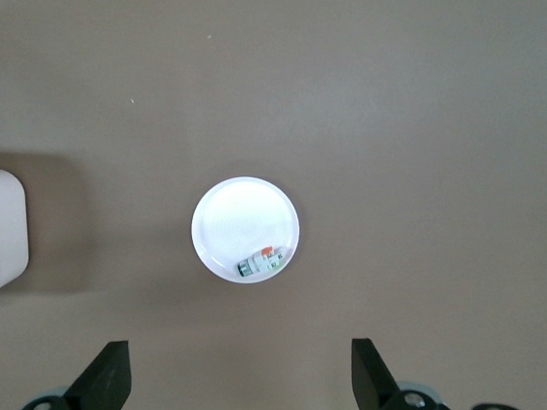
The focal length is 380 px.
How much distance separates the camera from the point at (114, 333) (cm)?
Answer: 68
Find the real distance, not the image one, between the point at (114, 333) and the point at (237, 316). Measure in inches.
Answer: 9
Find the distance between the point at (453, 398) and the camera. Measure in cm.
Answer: 71
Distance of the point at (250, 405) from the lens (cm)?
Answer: 70
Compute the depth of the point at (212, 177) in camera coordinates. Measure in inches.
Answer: 26
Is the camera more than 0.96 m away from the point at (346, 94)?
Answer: no
